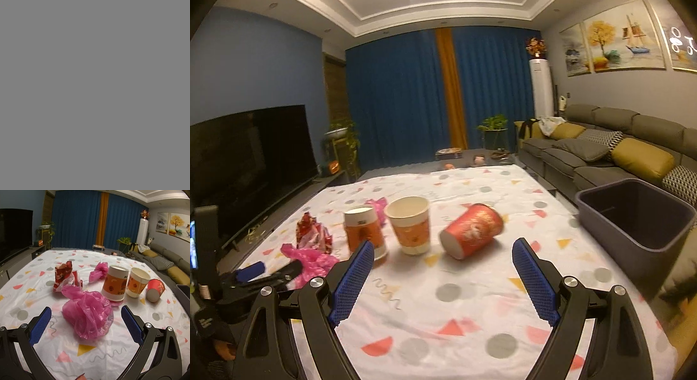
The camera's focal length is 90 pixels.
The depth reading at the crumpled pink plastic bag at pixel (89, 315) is 134 millimeters.
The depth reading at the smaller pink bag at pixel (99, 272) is 302 millimeters.
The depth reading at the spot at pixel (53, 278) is 283 millimeters.
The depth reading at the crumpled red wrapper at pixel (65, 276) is 213 millimeters.
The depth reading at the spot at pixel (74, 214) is 2296 millimeters.
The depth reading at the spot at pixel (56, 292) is 235 millimeters.
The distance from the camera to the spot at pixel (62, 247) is 2972 millimeters.
